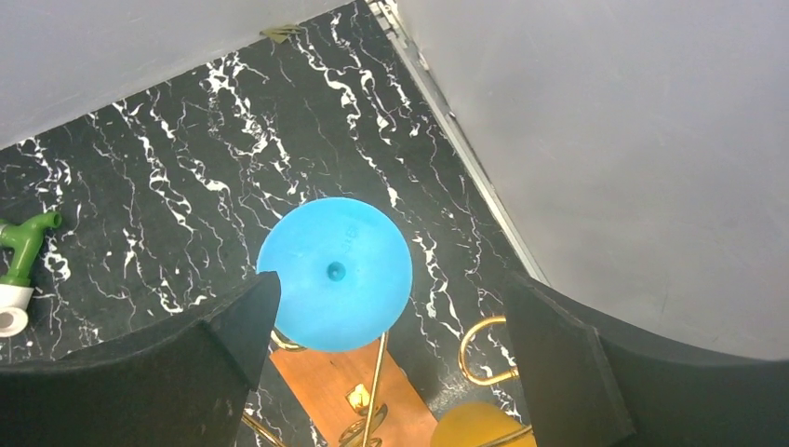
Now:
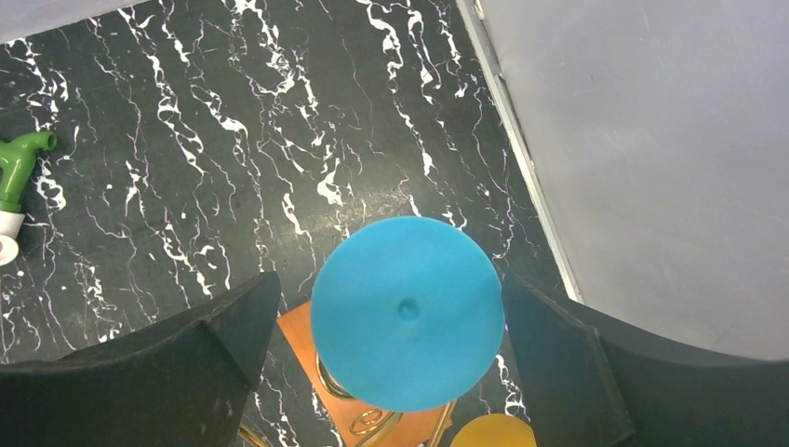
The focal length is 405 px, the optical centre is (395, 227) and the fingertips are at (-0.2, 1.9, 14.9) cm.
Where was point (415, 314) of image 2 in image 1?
[342, 275]
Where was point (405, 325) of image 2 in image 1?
[334, 284]
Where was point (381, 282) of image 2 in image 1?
[312, 251]
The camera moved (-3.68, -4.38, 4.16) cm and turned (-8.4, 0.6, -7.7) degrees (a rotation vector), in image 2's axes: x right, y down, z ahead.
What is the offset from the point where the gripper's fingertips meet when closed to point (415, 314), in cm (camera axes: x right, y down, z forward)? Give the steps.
Same point in image 1: (342, 275)
Lens distortion: small
Corrected for the turn = (342, 275) rotated by (8.4, -0.6, 7.7) degrees = (336, 208)
Parallax in y = 208 - 314 = -106 px
Pixels from centre = 208 - 227 = -19 px
Depth = (focal length * move down - pixels from centre * move ahead) / parallax = (405 * (-4.38) - (-19) * 4.16) / (-106) = (-1773.9 - (-79.04)) / (-106) = -1694.86 / (-106) = 16.0 cm
Right of the camera = (x - centre x) * depth / focal length = (415 - 395) * 16.0 / 405 = 0.8 cm
Down from the camera = (y - centre y) * depth / focal length = (314 - 227) * 16.0 / 405 = 3.4 cm
Offset = (right, down, depth) - fingertips = (0.8, 3.4, 16.0) - (-0.2, 1.9, 14.9) = (1.0, 1.5, 1.1) cm
Between the fingers? maybe
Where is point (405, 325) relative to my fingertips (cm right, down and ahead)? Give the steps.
Same point in image 1: (334, 284)
Lens distortion: small
Corrected for the turn = (334, 284) rotated by (8.4, -0.6, 7.7) degrees = (327, 216)
Parallax in y = 216 - 325 = -109 px
Pixels from centre = 216 - 227 = -11 px
Depth = (focal length * move down - pixels from centre * move ahead) / parallax = (405 * (-4.38) - (-11) * 4.16) / (-109) = (-1773.9 - (-45.76)) / (-109) = -1728.14 / (-109) = 15.9 cm
Right of the camera = (x - centre x) * depth / focal length = (405 - 395) * 15.9 / 405 = 0.4 cm
Down from the camera = (y - centre y) * depth / focal length = (325 - 227) * 15.9 / 405 = 3.8 cm
Offset = (right, down, depth) - fingertips = (0.4, 3.8, 15.9) - (-0.2, 1.9, 14.9) = (0.6, 1.9, 1.0) cm
Between the fingers? no
